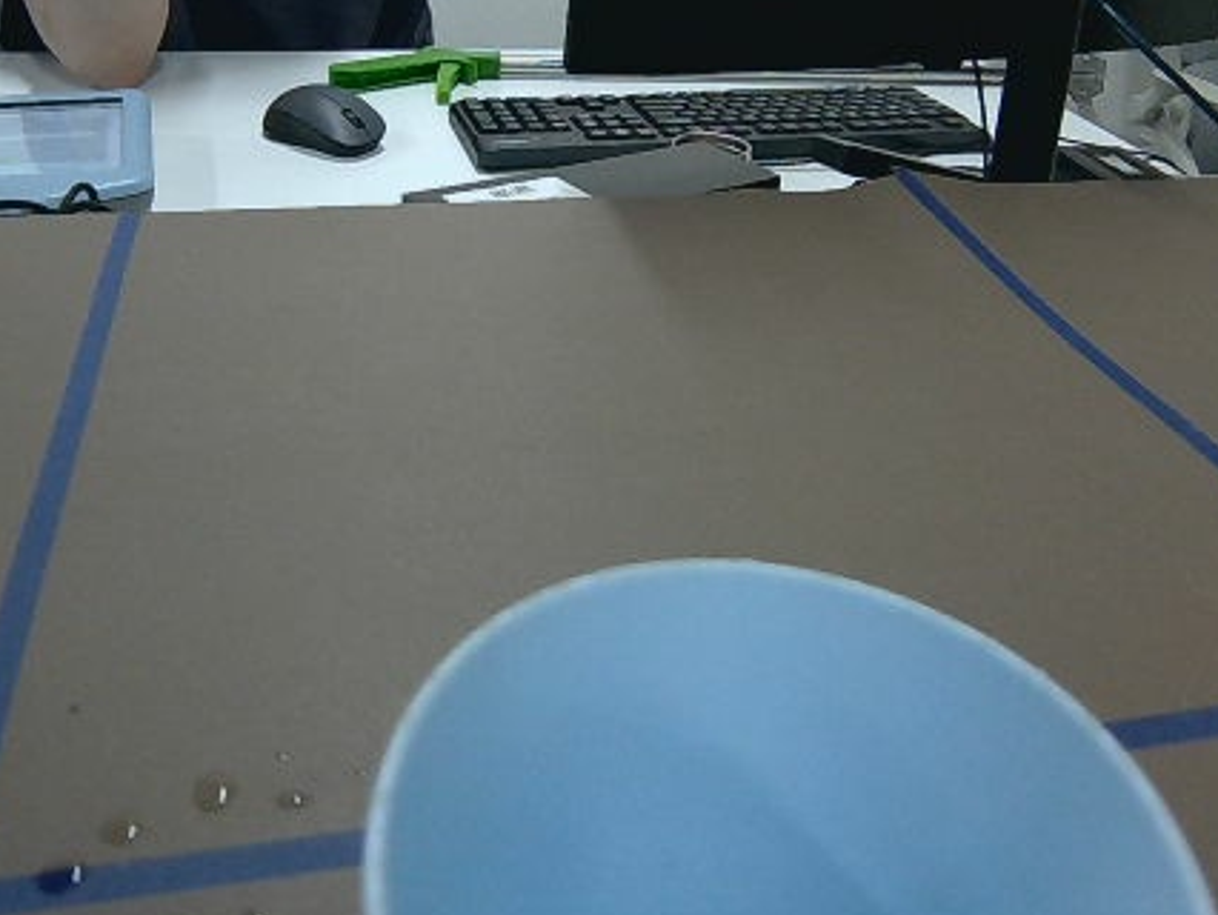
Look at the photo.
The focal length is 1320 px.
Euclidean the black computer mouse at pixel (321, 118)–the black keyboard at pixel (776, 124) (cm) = 36.6
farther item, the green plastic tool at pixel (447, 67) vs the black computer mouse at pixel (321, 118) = green plastic tool
